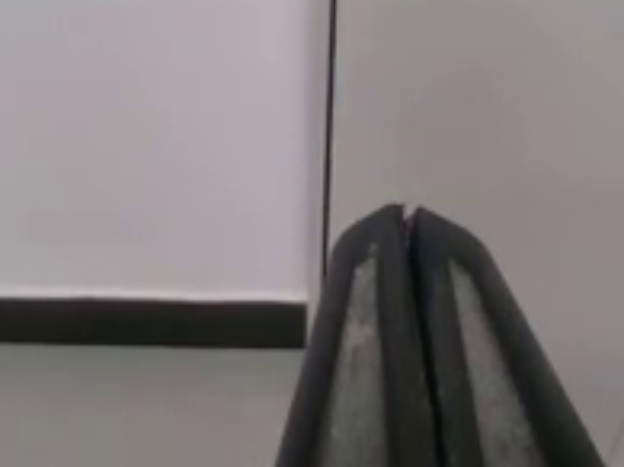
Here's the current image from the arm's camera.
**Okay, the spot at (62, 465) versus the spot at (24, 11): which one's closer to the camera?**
spot at (24, 11)

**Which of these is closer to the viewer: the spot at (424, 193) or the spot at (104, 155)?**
spot at (424, 193)

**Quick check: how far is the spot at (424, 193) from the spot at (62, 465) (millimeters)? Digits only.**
668

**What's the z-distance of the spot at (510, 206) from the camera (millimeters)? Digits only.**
767

